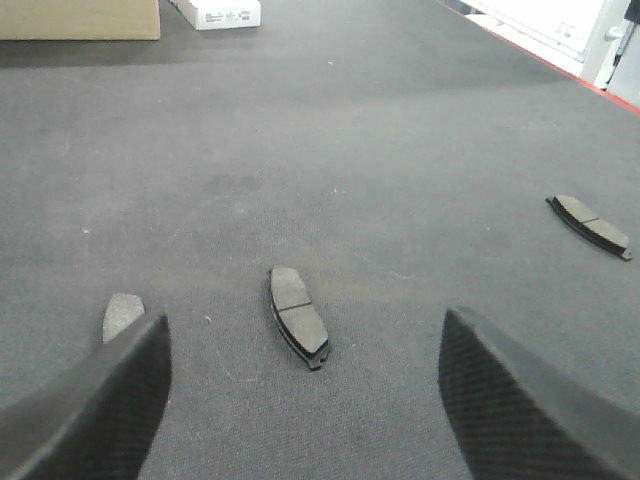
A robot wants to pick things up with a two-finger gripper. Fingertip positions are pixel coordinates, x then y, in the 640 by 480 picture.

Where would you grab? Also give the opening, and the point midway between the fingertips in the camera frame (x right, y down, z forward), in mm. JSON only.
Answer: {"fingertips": [[262, 319], [321, 305]], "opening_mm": 55, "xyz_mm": [-13, 83, 436]}

